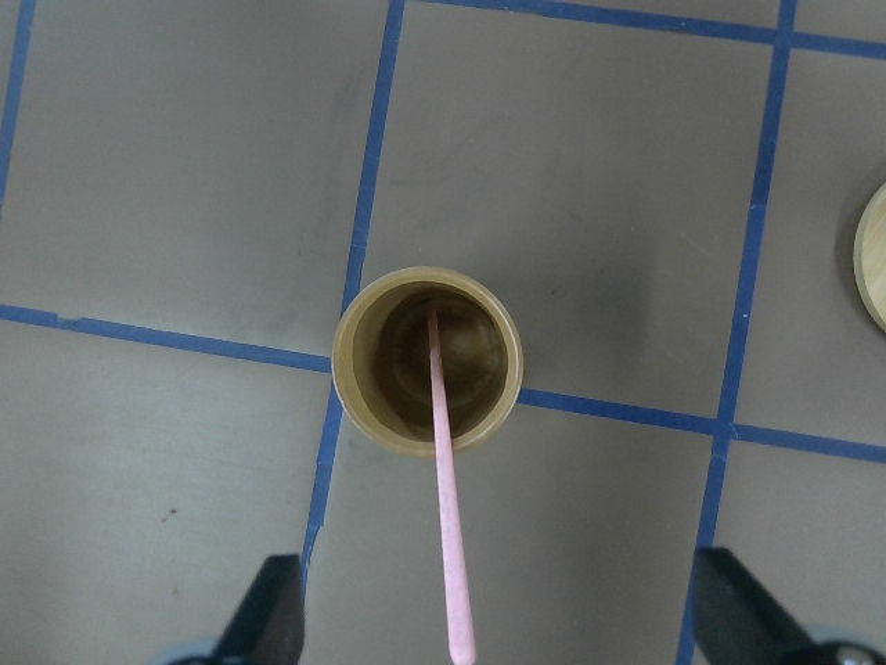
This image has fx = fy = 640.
Q: Measure how far the pink chopstick is from the gripper's fingertips.
A: ~5.2 cm
